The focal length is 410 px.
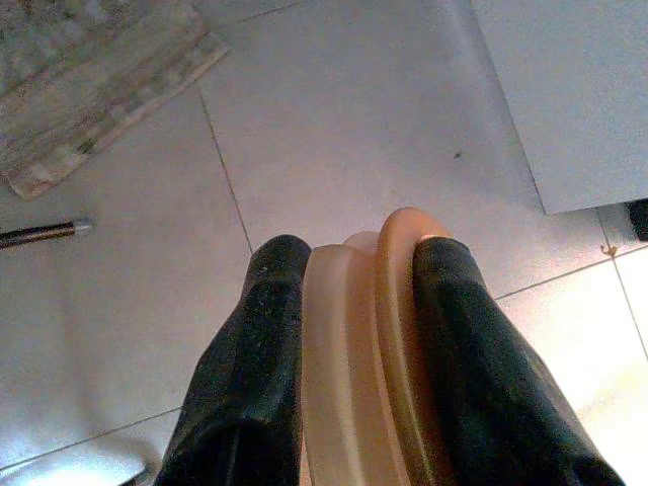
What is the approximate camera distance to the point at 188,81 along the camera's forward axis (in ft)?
2.231

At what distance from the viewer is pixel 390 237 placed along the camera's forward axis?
0.091 metres

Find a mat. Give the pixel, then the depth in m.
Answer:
(90,90), 0.670 m

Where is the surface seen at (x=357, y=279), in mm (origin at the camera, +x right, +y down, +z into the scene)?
(6, 8, 87)

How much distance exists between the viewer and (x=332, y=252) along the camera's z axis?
96 millimetres

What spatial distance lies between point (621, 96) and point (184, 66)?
62.7 cm

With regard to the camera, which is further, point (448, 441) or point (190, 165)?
point (190, 165)

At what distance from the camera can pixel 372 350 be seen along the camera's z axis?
0.076 m

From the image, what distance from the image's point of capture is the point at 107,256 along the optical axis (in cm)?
66.9

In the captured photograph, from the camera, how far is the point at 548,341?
0.685 meters

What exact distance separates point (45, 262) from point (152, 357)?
0.770 feet

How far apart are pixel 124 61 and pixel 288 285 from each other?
0.749m

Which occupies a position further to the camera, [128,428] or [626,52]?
[128,428]

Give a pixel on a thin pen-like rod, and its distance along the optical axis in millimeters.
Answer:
(42,234), 612 millimeters

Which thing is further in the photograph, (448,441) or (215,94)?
(215,94)

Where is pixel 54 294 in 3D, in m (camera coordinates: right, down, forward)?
(-0.450, 0.087, 0.663)

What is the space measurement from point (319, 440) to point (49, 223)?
29.63 inches

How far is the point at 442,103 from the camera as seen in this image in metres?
0.689

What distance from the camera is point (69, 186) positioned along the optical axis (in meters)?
0.667
